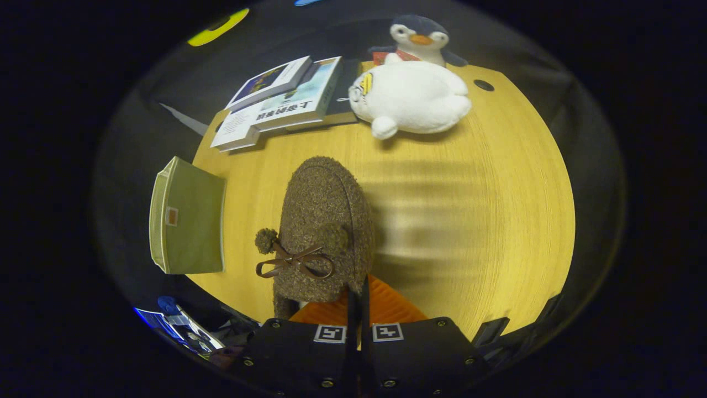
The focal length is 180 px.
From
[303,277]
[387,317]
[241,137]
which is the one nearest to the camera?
[387,317]

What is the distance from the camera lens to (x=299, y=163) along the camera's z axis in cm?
32.5

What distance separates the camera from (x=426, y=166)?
263 millimetres

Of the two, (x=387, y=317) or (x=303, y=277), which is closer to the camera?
(x=387, y=317)

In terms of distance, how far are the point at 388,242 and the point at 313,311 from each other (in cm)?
18.3

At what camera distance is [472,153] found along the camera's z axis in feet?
0.814

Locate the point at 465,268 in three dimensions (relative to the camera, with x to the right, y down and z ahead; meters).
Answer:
(0.156, 0.105, 0.219)

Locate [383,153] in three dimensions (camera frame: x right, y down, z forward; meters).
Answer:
(0.039, -0.100, 0.285)

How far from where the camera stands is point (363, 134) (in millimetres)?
301

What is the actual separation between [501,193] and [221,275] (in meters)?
0.631

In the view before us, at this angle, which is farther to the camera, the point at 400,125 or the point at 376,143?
the point at 376,143

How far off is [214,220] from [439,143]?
1.656ft

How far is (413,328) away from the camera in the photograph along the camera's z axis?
6.1cm

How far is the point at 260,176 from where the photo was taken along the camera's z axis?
341 mm

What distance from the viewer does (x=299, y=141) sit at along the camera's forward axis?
33.5cm

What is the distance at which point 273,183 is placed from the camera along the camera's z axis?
329 mm

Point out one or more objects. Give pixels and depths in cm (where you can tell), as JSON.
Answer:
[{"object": "wood table", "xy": [469, 221], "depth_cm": 23.2}, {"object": "penguin toy", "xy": [420, 36]}, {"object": "green storage box", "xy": [188, 221]}, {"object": "white plush toy", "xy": [411, 97], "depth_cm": 18.4}, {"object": "brown shoe", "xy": [323, 232]}]

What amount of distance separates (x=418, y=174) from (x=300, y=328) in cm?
26.3
